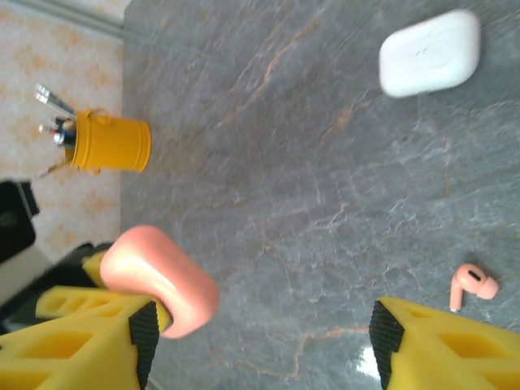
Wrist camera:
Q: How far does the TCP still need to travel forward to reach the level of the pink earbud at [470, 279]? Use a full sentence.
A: The gripper's remaining advance to be level with the pink earbud at [470, 279] is 2.9in.
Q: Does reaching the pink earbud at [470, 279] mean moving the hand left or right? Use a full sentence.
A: Aligning the TCP with the pink earbud at [470, 279] requires a shift to the right.
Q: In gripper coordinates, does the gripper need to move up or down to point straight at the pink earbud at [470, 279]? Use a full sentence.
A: In the gripper's own frame, the vertical direction toward the pink earbud at [470, 279] is down.
